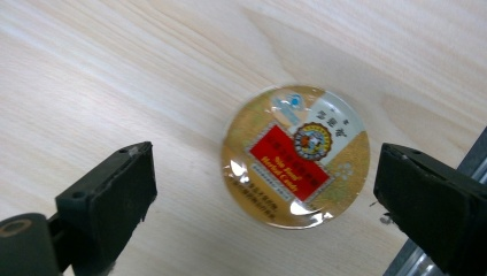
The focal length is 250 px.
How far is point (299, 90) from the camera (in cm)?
11.4
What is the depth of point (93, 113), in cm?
14.2
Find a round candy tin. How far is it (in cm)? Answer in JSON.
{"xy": [295, 156], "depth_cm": 11.9}
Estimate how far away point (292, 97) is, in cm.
11.5
